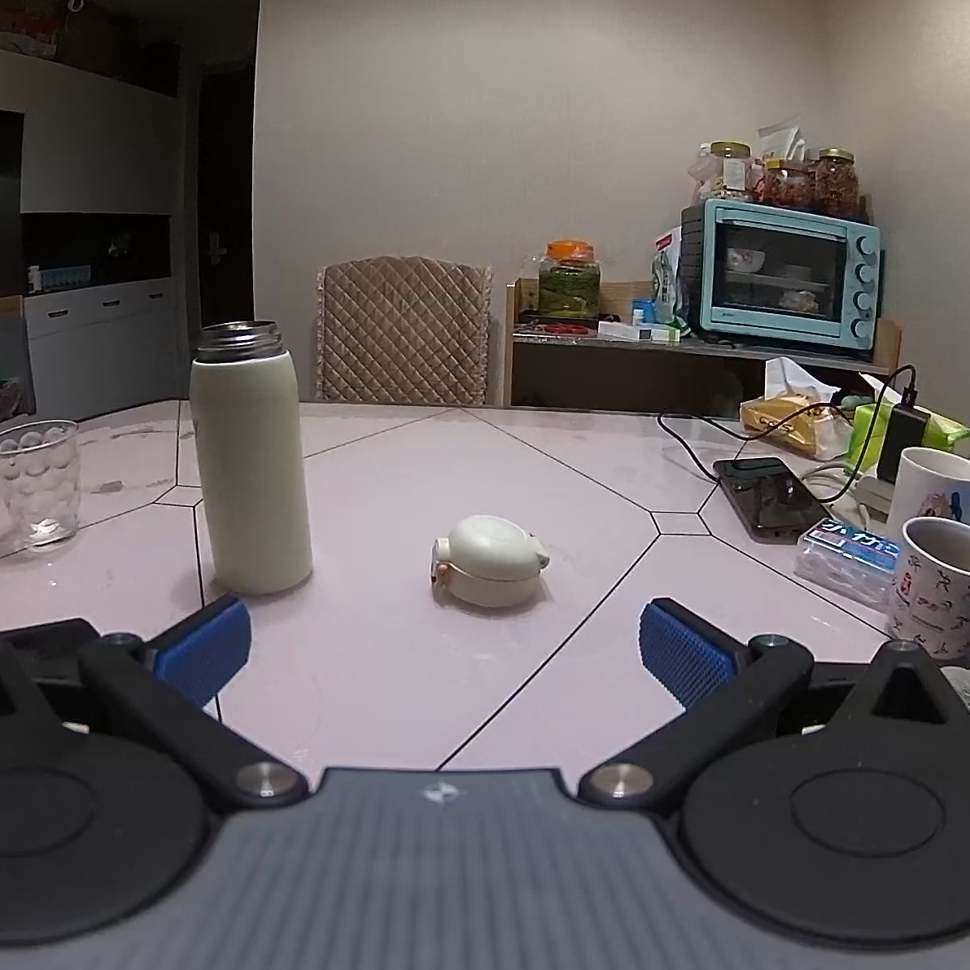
### Is a gripper opening of 100 mm wide enough to fit around the rounded plastic cap near [488, 560]?
Yes

### in this photo, which way does the bottle have to slide to end up at the rounded plastic cap near [488, 560]: right or left?
right

### Would the bottle turn out narrow enough for fingers spreading to 100 mm?
Yes

